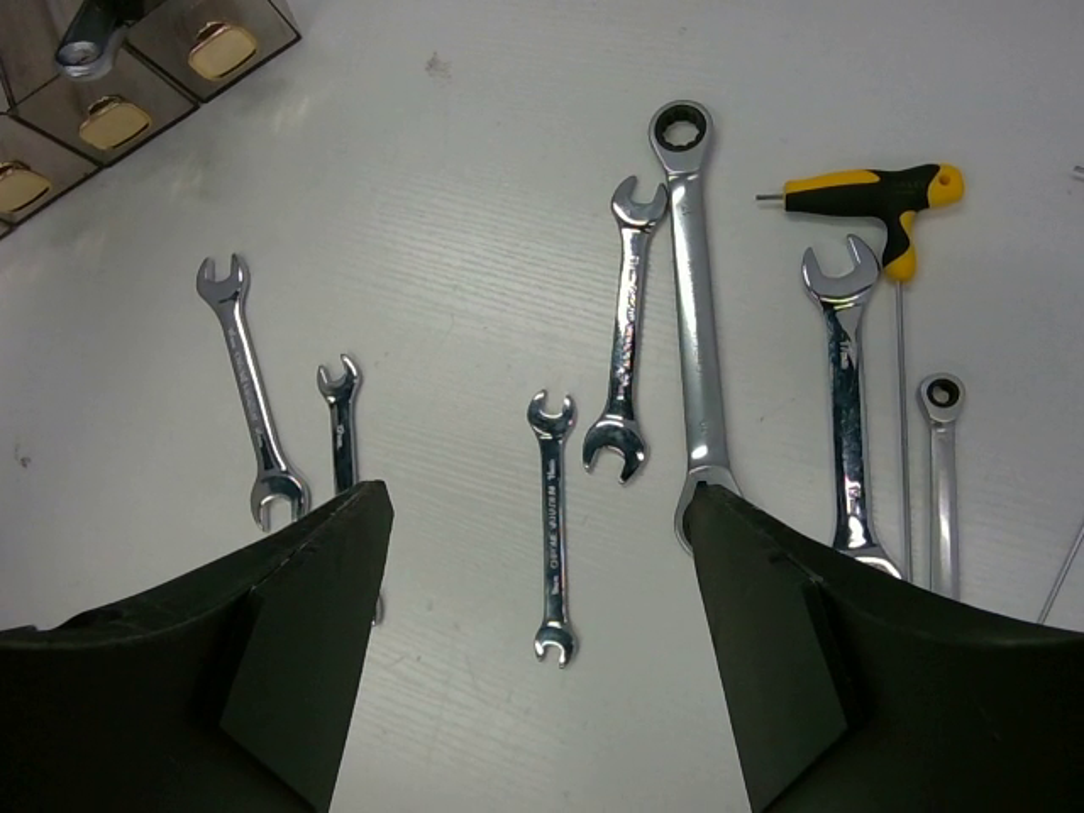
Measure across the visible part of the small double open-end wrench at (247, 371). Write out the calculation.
Physical size ≈ 13.5 cm
Opposite edges: (225, 280), (278, 497)
Apparent size = √((278 − 225)² + (497 − 280)²) = 223 px
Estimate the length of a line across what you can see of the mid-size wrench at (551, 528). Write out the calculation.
Physical size ≈ 11.3 cm
Opposite edges: (551, 415), (551, 646)
Apparent size = 646 − 415 = 231 px
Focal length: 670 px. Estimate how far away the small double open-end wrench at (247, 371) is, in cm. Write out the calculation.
Depth = focal length × physical size ÷ apparent size = 670 × 13.5 ÷ 223 = 40.6 cm
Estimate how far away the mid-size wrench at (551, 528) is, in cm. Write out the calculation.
Depth = focal length × physical size ÷ apparent size = 670 × 11.3 ÷ 231 = 32.8 cm
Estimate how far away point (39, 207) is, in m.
0.436
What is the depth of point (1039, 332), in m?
0.292
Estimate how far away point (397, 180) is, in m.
0.381
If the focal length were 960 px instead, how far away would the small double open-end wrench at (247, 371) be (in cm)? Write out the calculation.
Depth = focal length × physical size ÷ apparent size = 960 × 13.5 ÷ 223 = 58.1 cm
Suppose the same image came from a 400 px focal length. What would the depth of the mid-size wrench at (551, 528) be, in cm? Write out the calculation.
Depth = focal length × physical size ÷ apparent size = 400 × 11.3 ÷ 231 = 19.6 cm
